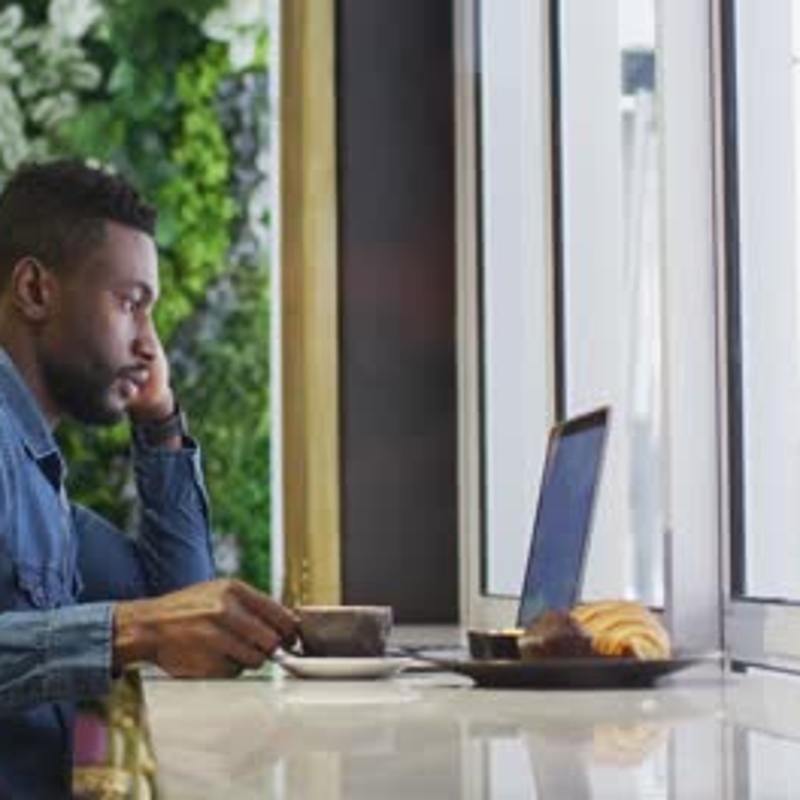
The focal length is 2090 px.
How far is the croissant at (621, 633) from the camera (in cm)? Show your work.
Edge pixels: (579, 629), (666, 629)
Real span ≈ 9.1 cm
Span in the image = 666 - 579 = 87 px
Distance from the camera = focal length · real span / span in the image = 2090 · 9.1 / 87 = 218.6 cm
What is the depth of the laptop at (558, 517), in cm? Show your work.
Edge pixels: (581, 414), (545, 614)
Real span ≈ 22.2 cm
Span in the image = √((581 - 545)² + (614 - 414)²) = 203 px
Distance from the camera = focal length · real span / span in the image = 2090 · 22.2 / 203 = 228.6 cm
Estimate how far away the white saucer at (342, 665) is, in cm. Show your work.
Edge pixels: (278, 663), (407, 667)
Real span ≈ 13.4 cm
Span in the image = √((407 - 278)² + (667 - 663)²) = 129 px
Distance from the camera = focal length · real span / span in the image = 2090 · 13.4 / 129 = 217.1 cm
